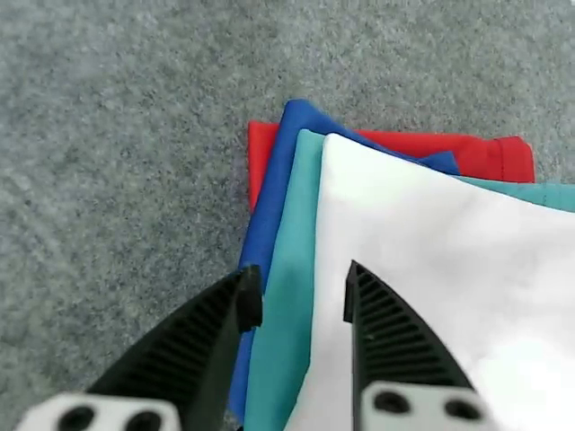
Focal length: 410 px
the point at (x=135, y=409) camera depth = 0.072m
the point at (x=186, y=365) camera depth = 0.088m
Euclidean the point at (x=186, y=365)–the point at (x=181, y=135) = 0.140m
